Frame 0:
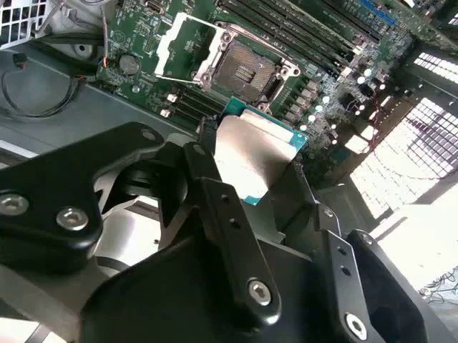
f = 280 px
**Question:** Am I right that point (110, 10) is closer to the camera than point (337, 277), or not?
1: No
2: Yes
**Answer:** 1

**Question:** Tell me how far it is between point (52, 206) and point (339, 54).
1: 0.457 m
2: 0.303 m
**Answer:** 2

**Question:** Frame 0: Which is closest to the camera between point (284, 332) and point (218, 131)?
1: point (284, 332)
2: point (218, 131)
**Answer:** 1

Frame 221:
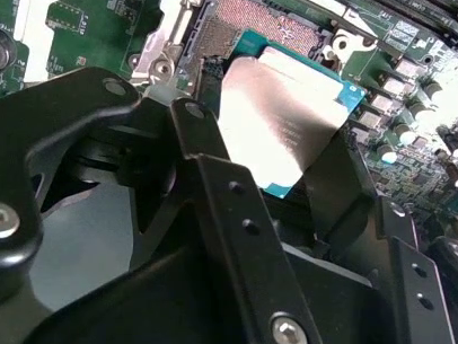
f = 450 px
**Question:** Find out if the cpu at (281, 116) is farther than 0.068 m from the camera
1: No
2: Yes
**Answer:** 2

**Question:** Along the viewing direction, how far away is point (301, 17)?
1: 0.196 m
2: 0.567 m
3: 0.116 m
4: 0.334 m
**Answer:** 1

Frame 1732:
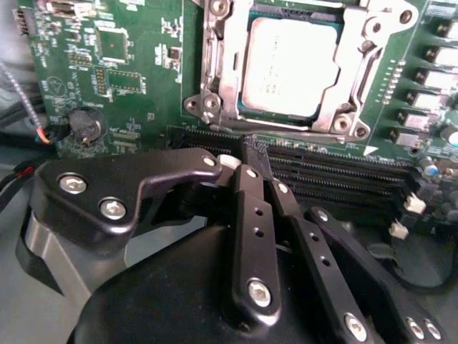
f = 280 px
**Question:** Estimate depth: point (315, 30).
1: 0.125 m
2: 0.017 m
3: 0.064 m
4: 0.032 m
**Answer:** 1

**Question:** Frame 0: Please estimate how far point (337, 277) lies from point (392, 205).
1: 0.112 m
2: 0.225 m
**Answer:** 2

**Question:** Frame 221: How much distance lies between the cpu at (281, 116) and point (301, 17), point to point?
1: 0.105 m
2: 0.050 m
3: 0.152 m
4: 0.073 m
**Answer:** 4

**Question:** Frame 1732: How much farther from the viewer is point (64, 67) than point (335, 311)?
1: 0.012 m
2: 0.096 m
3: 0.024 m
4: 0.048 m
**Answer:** 2

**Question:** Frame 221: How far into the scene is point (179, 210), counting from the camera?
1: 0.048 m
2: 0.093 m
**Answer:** 2

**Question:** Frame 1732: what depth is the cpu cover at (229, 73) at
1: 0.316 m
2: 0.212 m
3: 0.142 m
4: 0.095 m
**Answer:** 3

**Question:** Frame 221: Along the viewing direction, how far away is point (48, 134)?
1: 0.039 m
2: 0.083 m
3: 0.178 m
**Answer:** 2

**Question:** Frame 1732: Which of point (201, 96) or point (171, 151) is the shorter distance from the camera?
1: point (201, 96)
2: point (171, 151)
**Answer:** 2

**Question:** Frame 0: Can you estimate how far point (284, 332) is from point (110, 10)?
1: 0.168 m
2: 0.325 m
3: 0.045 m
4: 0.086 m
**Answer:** 2

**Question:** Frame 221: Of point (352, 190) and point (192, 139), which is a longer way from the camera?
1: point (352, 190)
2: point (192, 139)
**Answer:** 1

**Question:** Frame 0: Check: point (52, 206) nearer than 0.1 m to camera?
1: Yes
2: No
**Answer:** 1

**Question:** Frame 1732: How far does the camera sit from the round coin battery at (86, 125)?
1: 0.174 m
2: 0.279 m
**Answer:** 1

